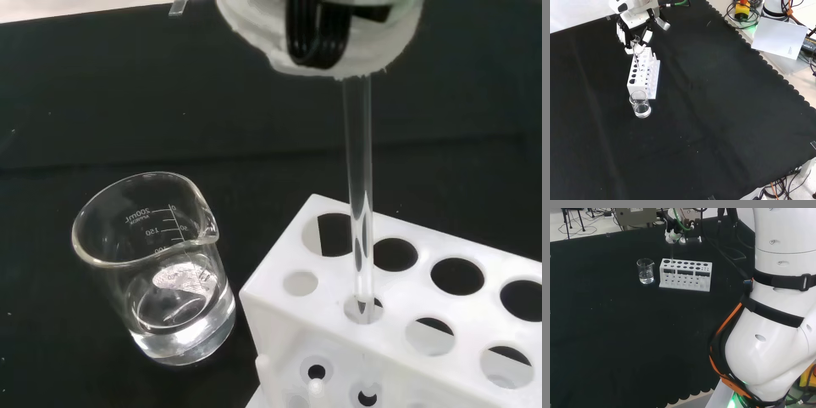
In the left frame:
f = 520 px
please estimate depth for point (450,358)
7.9 inches
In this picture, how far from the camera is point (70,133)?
20.1 inches
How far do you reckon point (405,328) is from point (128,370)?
7.2 inches
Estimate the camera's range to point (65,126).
20.5 inches
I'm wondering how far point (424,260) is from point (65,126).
16.2 inches
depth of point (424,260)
9.1 inches
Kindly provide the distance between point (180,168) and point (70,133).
5.5 inches
